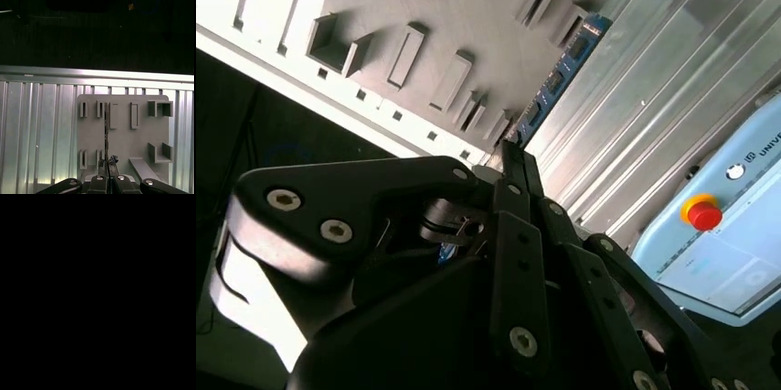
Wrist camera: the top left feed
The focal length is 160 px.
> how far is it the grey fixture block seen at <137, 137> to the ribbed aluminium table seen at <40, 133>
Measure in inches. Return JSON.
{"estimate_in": 8.7}
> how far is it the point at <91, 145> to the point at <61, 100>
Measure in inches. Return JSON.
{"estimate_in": 4.9}
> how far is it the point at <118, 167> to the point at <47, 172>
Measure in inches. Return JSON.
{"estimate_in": 6.4}
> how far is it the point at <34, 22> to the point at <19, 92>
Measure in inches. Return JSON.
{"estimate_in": 39.0}
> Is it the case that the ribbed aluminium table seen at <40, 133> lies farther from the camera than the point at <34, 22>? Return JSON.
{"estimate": false}
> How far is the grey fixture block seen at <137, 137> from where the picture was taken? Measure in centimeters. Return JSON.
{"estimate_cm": 35.9}
